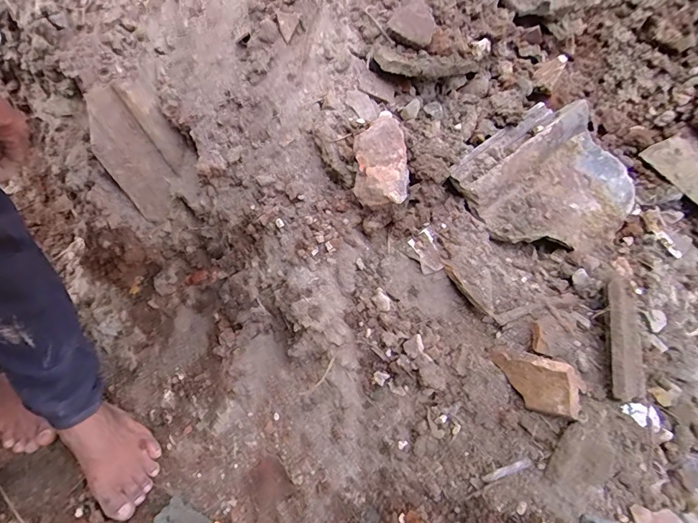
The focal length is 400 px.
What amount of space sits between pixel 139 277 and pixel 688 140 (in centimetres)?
88.6

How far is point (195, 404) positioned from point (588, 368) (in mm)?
535

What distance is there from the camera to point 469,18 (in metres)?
0.54

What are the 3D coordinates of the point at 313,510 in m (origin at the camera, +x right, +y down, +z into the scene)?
(-0.047, 0.326, 0.529)

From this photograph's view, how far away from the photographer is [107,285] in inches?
25.97

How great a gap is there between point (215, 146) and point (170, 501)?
0.49 meters

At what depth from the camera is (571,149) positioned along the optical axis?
1.970 feet

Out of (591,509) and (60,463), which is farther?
(60,463)

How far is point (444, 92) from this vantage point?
554 millimetres

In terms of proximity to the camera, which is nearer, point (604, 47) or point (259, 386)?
point (259, 386)

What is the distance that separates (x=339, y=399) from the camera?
0.53 metres

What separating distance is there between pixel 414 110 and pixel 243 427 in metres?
0.48

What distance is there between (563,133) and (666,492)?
48.1 centimetres

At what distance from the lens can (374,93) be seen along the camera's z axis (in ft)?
1.67

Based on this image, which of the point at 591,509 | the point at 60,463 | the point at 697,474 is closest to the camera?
the point at 591,509

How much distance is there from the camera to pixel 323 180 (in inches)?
20.33

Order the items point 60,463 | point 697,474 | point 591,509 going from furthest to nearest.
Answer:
point 60,463 > point 697,474 > point 591,509

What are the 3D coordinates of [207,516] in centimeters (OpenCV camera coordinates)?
(-19.6, 35.3, 55.8)

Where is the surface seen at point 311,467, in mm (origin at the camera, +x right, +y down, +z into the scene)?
(-49, 273, 535)

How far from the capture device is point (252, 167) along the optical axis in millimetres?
519

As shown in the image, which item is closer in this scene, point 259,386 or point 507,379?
point 507,379

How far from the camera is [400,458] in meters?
0.52

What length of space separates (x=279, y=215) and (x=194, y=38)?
10.12 inches
